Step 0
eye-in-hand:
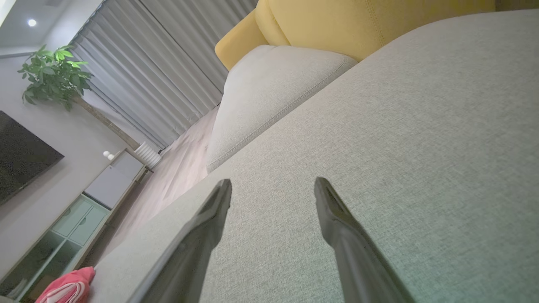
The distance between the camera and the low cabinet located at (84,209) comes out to 193 centimeters.
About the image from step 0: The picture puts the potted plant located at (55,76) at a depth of 247 centimeters.
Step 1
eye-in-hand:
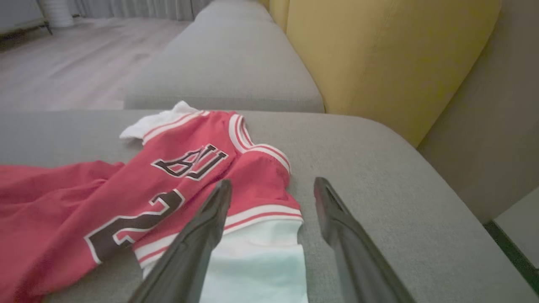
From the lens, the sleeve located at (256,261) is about 19 centimeters away.
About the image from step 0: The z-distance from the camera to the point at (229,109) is 82 centimeters.
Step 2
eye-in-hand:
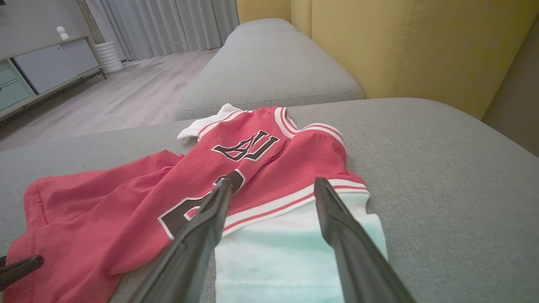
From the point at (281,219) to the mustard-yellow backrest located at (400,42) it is 52 centimeters.
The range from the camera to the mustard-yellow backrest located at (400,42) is 46 centimeters.
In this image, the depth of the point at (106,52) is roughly 257 centimeters.
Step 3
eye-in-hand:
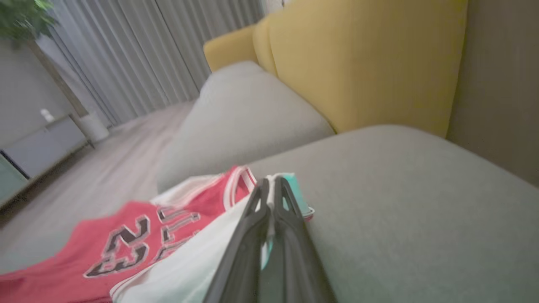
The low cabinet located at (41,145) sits 193 centimeters from the camera.
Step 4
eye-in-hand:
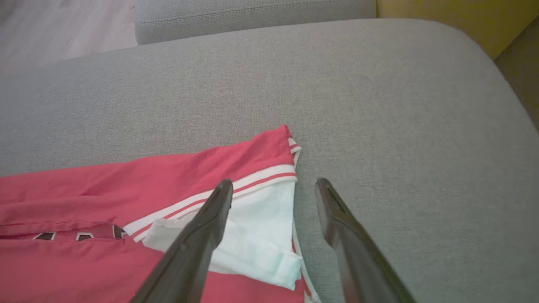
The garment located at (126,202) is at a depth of 21 centimeters.
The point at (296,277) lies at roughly 17 centimeters from the camera.
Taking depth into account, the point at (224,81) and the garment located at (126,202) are 19 centimeters apart.
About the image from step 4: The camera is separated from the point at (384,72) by 27 centimeters.
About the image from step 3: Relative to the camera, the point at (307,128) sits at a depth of 59 centimeters.
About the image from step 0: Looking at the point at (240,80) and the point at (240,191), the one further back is the point at (240,80).
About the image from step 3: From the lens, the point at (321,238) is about 24 centimeters away.
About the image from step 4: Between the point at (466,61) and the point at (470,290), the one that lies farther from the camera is the point at (466,61).
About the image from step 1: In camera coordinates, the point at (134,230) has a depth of 18 centimeters.
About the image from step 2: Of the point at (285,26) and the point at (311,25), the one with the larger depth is the point at (285,26).
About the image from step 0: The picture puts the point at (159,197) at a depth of 197 centimeters.
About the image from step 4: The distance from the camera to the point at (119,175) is 21 centimeters.
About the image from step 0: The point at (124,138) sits 313 centimeters from the camera.
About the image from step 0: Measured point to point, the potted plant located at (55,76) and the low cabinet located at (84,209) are 191 centimeters apart.
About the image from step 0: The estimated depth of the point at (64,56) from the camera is 259 centimeters.
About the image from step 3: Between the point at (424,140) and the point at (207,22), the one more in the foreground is the point at (424,140).
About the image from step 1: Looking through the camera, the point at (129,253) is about 19 centimeters away.
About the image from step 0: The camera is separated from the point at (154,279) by 6 centimeters.
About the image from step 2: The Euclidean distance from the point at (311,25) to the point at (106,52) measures 274 centimeters.
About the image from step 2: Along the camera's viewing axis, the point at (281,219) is 19 centimeters out.
